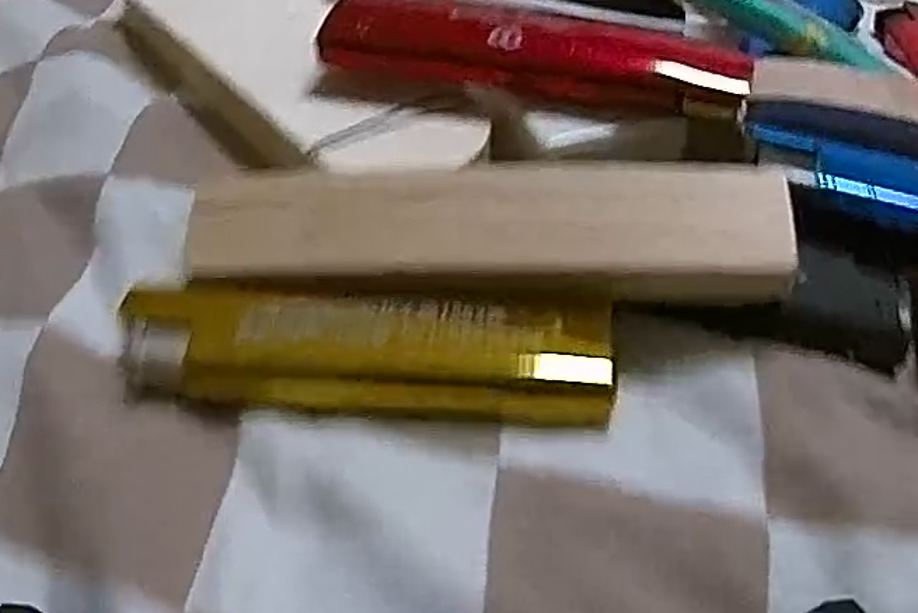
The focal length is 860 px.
the gold lighter span (inches): 2.9
the gold lighter physical width (inches): 0.7
camera depth of the gold lighter (inches): 5.0
